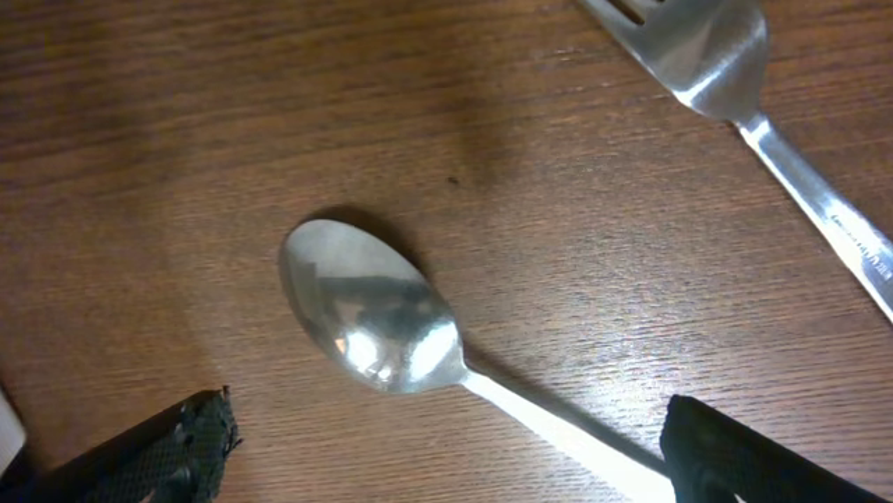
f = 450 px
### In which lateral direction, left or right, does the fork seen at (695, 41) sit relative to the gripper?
right

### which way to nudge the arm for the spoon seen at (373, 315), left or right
left

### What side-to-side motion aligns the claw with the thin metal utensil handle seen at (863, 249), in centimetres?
right by 13.4 cm

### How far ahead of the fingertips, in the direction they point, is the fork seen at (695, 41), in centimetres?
around 6.6 cm

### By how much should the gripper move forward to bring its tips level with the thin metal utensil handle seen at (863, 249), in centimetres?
around 6.0 cm

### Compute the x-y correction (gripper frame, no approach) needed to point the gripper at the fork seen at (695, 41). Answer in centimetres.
right by 7.0 cm; up by 7.2 cm

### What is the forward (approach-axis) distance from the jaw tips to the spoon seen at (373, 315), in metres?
around 0.052 m

